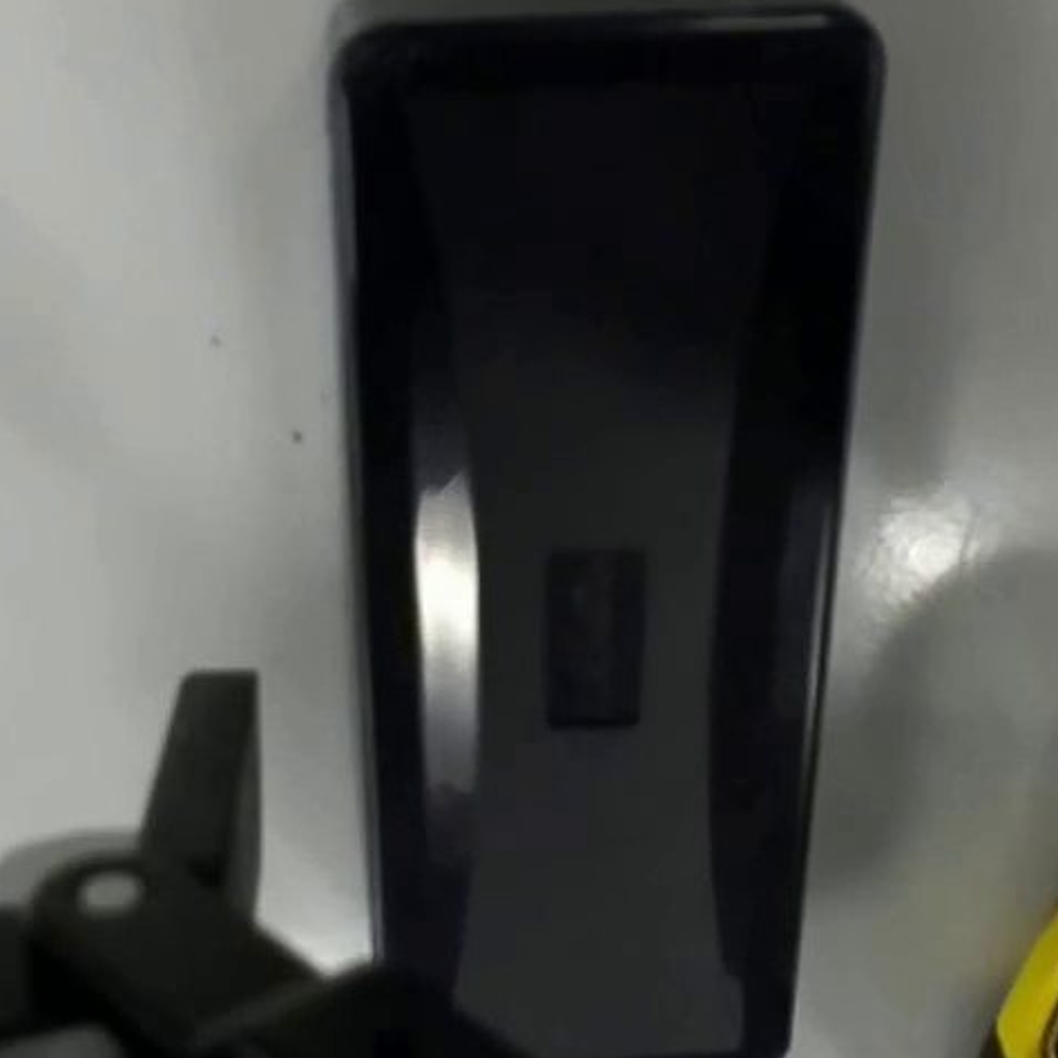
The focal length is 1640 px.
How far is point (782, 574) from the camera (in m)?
0.16
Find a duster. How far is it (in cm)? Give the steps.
Position in the image: (597, 478)
Edges: (353, 516), (840, 516)
Size in pixels = 840 - 353 = 487 px
True size ≈ 4.8 cm
Depth = focal length * true size / size in pixels = 1640 * 4.8 / 487 = 16.2 cm
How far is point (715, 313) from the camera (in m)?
0.15
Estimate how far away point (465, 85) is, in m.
0.14
